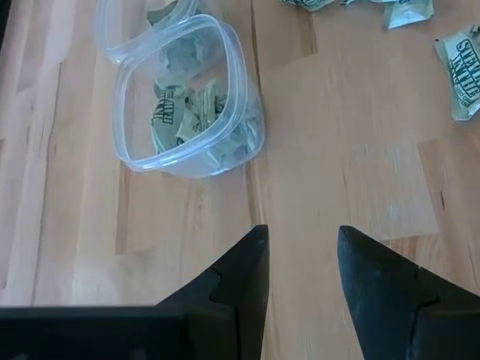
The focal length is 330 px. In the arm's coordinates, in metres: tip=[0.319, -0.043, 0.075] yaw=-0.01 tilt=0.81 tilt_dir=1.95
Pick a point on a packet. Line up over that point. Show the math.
Packet: at (475, 89)
Going straight down, the gripper lands at: (345, 266)
Error right in the image ≈ 0.075 m
Error up in the image ≈ 0.080 m
Image right, in the arm's axes = (cos(yaw), sin(yaw)) = (cos(-0.01), sin(-0.01)) = (1.000, -0.010)
Image up, in the arm's axes = (-sin(yaw), cos(yaw)) = (0.010, 1.000)
Move = error right × image right + error up × image up = 0.075 × (1.000, -0.010) + 0.080 × (0.010, 1.000) = (0.076, 0.079) m
Target = tip + move = (0.319, -0.043) + (0.076, 0.079) = (0.395, 0.036) m
Length of the move = √(0.076² + 0.079²) = 0.110 m
Already lined up (within 0.02 m)? 0.110 ≥ 0.02, so no
